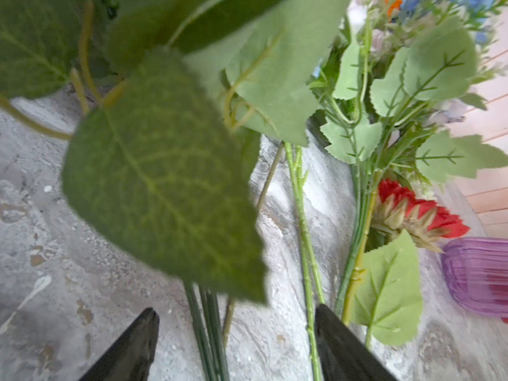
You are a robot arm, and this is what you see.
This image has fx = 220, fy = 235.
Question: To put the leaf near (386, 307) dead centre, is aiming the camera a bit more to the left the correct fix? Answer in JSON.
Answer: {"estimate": "no"}

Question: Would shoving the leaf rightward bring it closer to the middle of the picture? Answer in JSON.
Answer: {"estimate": "no"}

